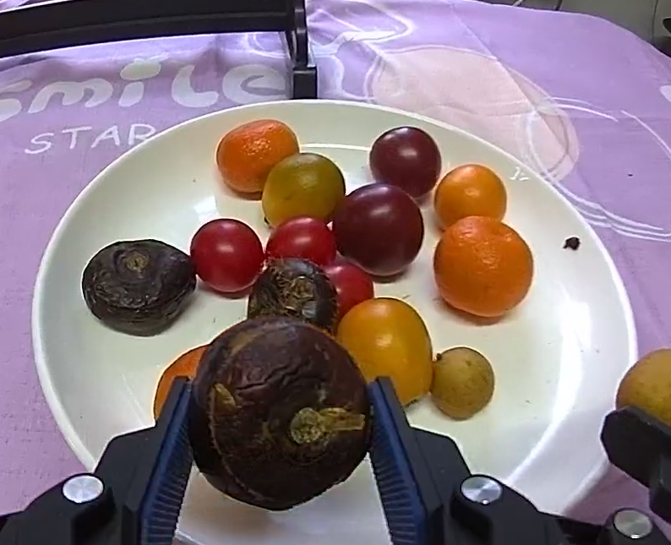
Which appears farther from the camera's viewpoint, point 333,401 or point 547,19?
point 547,19

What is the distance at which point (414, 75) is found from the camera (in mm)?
368

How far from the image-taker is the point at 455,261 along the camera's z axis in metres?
0.21

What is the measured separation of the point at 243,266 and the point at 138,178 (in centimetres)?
8.1

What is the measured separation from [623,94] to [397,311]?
0.36 meters

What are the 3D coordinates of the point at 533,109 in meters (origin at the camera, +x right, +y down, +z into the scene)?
(0.150, -0.119, 0.354)

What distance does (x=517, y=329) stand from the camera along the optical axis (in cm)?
22.8

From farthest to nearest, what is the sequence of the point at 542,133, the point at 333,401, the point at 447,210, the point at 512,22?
the point at 512,22 > the point at 542,133 > the point at 447,210 > the point at 333,401

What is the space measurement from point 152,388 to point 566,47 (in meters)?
0.47

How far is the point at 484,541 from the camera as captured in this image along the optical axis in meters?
0.07

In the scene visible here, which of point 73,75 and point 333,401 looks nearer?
point 333,401

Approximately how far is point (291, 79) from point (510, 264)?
0.21 meters

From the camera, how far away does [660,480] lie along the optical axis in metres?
0.10

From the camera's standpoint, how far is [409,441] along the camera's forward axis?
0.314 ft

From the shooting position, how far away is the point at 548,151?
0.33 meters

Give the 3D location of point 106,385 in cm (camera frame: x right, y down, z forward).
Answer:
(-8.7, 4.4, 18.2)

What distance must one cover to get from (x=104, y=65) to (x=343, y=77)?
18.9cm

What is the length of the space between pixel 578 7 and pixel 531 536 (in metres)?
1.22

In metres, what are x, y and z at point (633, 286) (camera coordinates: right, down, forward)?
(0.171, 0.008, 0.262)

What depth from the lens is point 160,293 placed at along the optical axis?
0.20 meters

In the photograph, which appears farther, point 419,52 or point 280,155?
point 419,52

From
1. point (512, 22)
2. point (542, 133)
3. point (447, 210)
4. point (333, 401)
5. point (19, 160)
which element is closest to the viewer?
point (333, 401)

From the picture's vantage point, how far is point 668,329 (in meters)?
0.24
